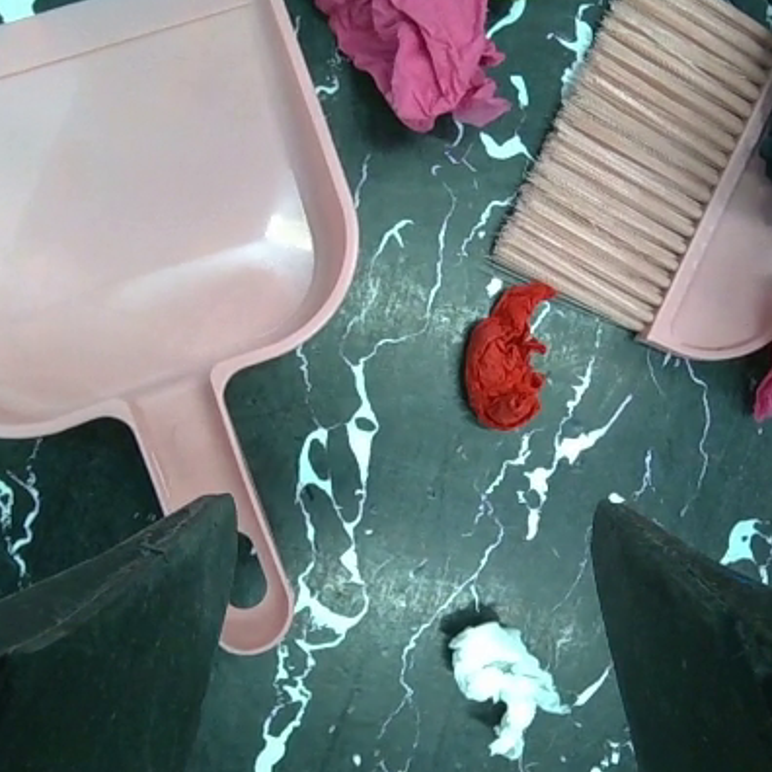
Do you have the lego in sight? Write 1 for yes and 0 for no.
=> 0
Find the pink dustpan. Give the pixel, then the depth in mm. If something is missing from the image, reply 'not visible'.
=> (86,227), 241 millimetres
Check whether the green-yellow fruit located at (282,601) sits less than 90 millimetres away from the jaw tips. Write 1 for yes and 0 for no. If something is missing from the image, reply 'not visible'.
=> not visible
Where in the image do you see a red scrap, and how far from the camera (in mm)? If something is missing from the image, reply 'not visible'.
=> (505,349), 257 millimetres
